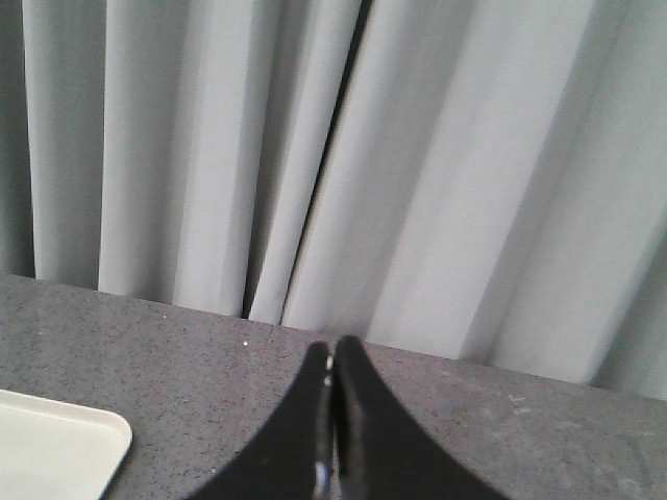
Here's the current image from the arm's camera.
> Depth order question: does point <248, 351> come after the plate at <63, 448> going away from the camera? (Y/N)
Y
> Going by depth from the camera, is point <334, 407> the nearer one relative to point <401, 243>? (Y/N)
Y
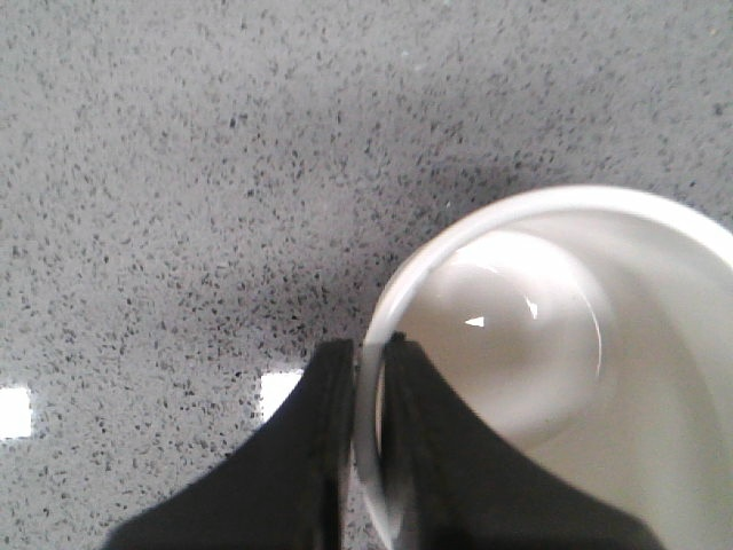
> Depth order question: does point <404, 124> come after the mug at <550, 367> going away from the camera? (Y/N)
Y
> Going by depth from the camera, is point <661, 445> the nearer one relative to point <609, 88>? (Y/N)
Y
